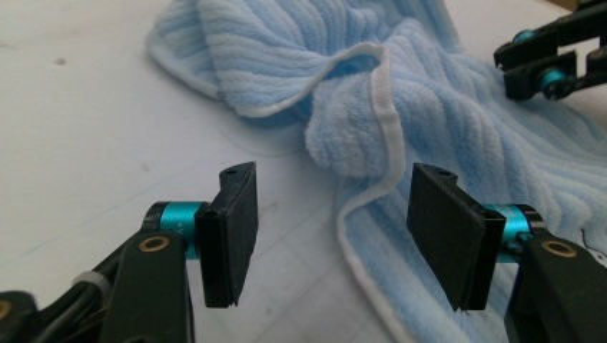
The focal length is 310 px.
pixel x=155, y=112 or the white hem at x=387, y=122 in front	the white hem at x=387, y=122
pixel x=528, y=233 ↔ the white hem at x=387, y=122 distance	55 mm
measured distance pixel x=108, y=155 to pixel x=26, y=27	131 mm
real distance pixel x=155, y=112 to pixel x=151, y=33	63 mm
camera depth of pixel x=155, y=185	144 mm
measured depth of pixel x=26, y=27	200 mm
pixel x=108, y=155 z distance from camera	150 mm
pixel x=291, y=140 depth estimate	176 mm
